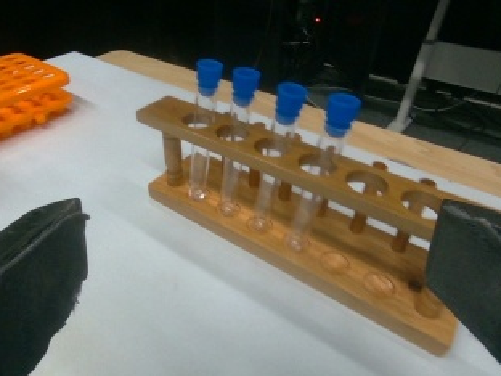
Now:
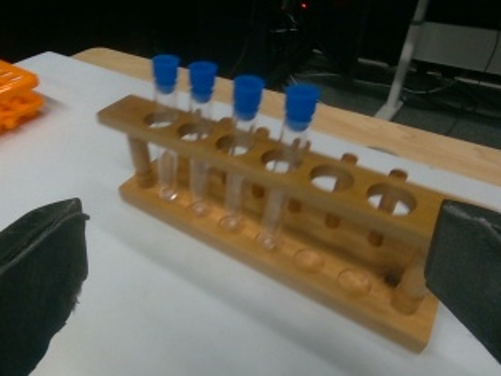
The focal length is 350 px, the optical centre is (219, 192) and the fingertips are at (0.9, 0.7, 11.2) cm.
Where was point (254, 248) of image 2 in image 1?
[282, 248]
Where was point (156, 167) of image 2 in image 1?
[187, 167]
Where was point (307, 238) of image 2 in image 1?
[333, 241]
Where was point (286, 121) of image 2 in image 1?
[325, 127]
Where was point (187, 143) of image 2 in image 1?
[225, 144]
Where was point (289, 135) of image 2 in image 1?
[326, 140]
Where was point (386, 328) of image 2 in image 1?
[410, 330]
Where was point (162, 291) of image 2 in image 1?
[191, 285]
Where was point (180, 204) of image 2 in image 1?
[209, 203]
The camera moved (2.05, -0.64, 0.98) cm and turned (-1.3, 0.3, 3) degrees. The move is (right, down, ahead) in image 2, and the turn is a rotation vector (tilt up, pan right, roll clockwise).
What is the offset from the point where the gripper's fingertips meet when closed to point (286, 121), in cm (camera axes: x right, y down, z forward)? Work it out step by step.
In image 1: (325, 127)
Lens distortion: small
Without the rotation = (325, 127) rotated by (1.3, -0.3, -3) degrees = (320, 113)
Shift in x = 320 - 286 = 34 px
Pixels from centre = 320 - 219 = 101 px
Depth = (focal length * move right - pixels from centre * move ahead) / shift = (350 * 2.05 - 101 * 0.98) / 34 = (717.5 - 98.98) / 34 = 618.52 / 34 = 18.2 cm
Right of the camera = (x - centre x) * depth / focal length = (286 - 219) * 18.2 / 350 = 3.5 cm
Down from the camera = (y - centre y) * depth / focal length = (121 - 192) * 18.2 / 350 = -3.7 cm
From the fingertips = (right, down, depth) - fingertips = (3.5, -3.7, 18.2) - (0.9, 0.7, 11.2) = (2.6, -4.4, 7.0) cm
Between the fingers? no
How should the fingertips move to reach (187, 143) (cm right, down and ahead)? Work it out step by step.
In image 1: (225, 144)
Lens distortion: small
Without the rotation = (225, 144) rotated by (1.3, -0.3, -3) degrees = (220, 136)
Shift in x = 220 - 187 = 33 px
Pixels from centre = 220 - 219 = 1 px
Depth = (focal length * move right - pixels from centre * move ahead) / shift = (350 * 2.05 - 1 * 0.98) / 33 = (717.5 - 0.98) / 33 = 716.52 / 33 = 21.7 cm
Right of the camera = (x - centre x) * depth / focal length = (187 - 219) * 21.7 / 350 = -2.0 cm
Down from the camera = (y - centre y) * depth / focal length = (143 - 192) * 21.7 / 350 = -3.0 cm
From the fingertips = (right, down, depth) - fingertips = (-2.0, -3.0, 21.7) - (0.9, 0.7, 11.2) = (-2.9, -3.7, 10.5) cm
Between the fingers? no
